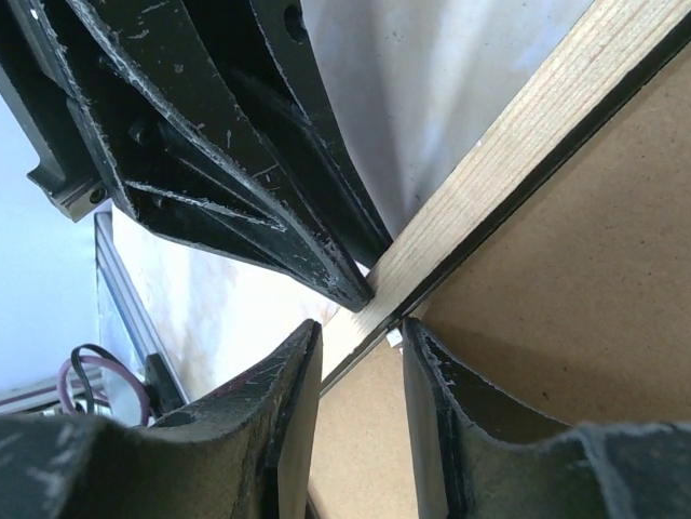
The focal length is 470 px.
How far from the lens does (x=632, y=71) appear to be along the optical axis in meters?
0.08

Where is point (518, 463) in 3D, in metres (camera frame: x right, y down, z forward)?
(0.016, 0.019, 0.042)

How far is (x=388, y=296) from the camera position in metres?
0.14

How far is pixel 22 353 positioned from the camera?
626 mm

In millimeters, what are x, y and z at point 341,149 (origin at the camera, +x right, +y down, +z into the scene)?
(-1, -31, 134)

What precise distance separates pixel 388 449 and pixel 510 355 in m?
0.08

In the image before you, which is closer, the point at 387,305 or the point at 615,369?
the point at 615,369

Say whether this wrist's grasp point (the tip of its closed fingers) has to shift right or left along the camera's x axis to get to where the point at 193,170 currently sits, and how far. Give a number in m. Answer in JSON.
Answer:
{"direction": "left", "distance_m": 0.050}

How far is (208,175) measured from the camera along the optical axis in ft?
0.45

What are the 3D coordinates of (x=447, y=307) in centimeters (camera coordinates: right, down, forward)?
(3.0, 1.4, 13.3)

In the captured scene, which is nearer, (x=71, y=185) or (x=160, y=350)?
(x=71, y=185)

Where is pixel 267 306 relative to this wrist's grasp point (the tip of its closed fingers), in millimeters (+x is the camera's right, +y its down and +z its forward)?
(-47, 4, 103)

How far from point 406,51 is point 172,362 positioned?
363 mm

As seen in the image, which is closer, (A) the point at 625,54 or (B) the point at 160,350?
(A) the point at 625,54

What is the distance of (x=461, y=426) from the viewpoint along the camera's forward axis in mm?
68

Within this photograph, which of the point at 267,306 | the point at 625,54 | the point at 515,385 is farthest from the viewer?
the point at 267,306

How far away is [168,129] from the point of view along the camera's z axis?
0.13m

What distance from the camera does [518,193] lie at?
102 mm

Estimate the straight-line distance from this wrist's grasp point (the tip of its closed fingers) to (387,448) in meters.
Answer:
0.06

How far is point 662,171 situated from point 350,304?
0.09 meters

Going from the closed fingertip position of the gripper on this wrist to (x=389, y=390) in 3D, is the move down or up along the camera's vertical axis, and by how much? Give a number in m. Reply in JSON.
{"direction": "down", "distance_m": 0.026}

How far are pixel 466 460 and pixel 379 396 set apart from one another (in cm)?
12.0

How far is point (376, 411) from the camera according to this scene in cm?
17.7

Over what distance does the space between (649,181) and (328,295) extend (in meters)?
0.09

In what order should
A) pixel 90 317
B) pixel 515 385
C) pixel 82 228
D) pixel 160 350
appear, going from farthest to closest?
pixel 90 317
pixel 82 228
pixel 160 350
pixel 515 385

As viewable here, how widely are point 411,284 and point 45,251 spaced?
1.843 feet

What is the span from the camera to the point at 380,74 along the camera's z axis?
15.3cm
